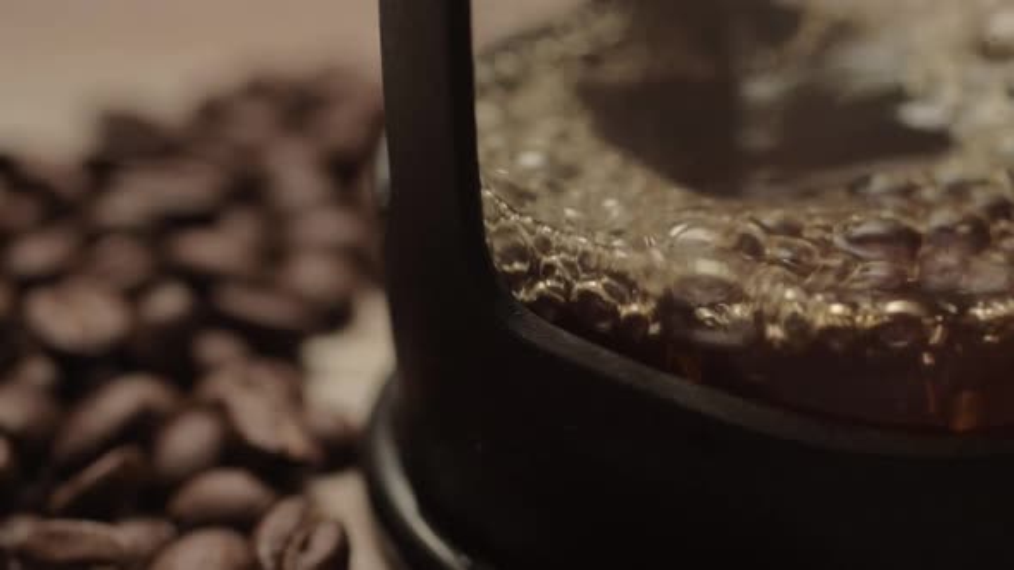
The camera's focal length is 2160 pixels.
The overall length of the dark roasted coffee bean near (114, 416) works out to 1.1 cm.
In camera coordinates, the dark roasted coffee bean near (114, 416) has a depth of 18.7 cm.
